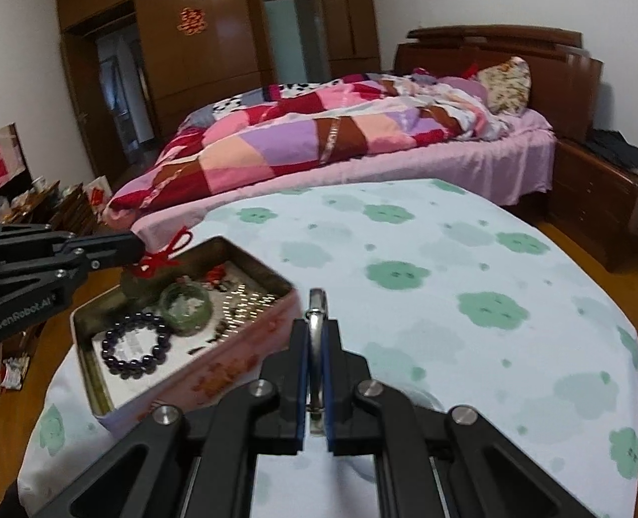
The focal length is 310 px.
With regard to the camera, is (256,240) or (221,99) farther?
(221,99)

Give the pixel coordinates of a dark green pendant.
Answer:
(139, 285)

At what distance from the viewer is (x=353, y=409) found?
0.07m

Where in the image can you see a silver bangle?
(318, 305)

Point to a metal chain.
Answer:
[247, 300]

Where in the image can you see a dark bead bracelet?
(137, 353)

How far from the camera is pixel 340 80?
6.874 feet

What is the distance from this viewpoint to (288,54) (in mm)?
3372

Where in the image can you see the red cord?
(167,256)

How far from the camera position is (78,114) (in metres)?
2.23

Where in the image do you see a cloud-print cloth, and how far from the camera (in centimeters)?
(471, 290), 27.7 centimeters

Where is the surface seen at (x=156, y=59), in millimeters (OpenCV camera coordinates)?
(-1689, -2081, 2349)

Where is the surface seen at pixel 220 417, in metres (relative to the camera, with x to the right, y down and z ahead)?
(-0.023, 0.038, 0.064)

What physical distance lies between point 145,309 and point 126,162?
4242mm

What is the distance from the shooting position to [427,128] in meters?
1.10

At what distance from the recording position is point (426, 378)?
8.50 inches

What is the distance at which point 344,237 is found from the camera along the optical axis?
38.1 cm

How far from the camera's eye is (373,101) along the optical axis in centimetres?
120.4

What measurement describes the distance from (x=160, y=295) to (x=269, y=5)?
13.854 ft

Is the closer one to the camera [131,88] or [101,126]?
[101,126]

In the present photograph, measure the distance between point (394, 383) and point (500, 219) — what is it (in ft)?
0.90

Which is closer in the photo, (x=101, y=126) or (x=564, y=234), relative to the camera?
(x=564, y=234)

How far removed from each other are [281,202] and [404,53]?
2.71m
